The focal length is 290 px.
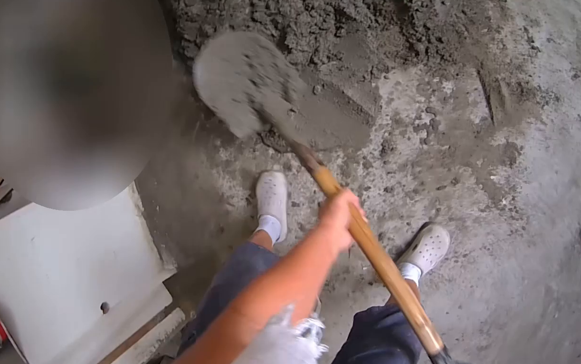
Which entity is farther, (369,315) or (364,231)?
(369,315)

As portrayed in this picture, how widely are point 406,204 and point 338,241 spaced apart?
1.629ft

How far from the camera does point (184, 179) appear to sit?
123.4cm

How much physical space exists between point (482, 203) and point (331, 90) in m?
0.581

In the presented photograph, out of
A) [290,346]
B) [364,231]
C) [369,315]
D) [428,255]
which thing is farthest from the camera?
[428,255]

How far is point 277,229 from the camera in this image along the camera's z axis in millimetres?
974

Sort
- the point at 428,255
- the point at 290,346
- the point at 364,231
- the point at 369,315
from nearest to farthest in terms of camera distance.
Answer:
the point at 290,346 < the point at 364,231 < the point at 369,315 < the point at 428,255

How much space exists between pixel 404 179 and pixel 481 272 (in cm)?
43.4

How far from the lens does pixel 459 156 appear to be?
0.763 m

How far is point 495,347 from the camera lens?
2.772 feet

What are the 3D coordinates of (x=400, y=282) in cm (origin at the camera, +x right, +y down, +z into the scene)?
(19.0, 16.7, 45.5)

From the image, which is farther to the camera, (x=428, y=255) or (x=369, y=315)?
(x=428, y=255)

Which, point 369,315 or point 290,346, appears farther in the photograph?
point 369,315

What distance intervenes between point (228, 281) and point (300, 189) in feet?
1.638

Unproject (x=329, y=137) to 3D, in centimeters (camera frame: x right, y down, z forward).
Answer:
(12.2, -14.3, 90.8)

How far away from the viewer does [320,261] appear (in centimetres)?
41.2

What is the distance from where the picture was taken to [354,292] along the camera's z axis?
1037 millimetres

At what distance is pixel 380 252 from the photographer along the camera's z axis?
1.586 ft

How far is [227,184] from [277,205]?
0.867 ft

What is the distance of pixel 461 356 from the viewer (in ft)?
3.021

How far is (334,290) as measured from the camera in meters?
1.071

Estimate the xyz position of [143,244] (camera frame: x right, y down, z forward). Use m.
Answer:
(-0.779, 0.304, 1.383)

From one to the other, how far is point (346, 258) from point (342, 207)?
1.929ft
